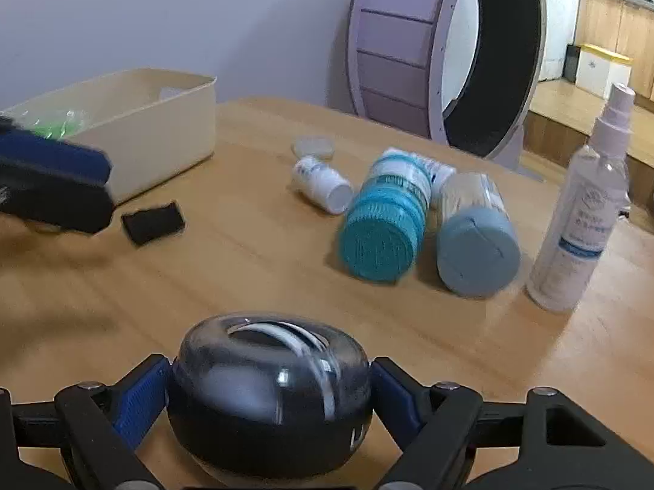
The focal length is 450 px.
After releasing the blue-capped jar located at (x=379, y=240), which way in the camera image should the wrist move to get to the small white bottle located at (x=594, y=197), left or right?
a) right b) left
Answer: a)
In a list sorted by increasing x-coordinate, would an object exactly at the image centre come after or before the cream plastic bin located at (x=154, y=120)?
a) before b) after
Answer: b)
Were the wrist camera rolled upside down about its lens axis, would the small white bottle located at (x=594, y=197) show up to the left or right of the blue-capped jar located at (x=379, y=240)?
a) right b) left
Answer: b)
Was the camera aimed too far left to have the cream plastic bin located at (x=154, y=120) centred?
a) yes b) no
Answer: b)
